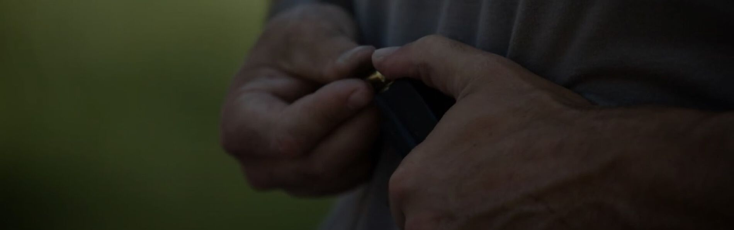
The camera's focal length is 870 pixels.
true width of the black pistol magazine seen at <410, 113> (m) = 0.03
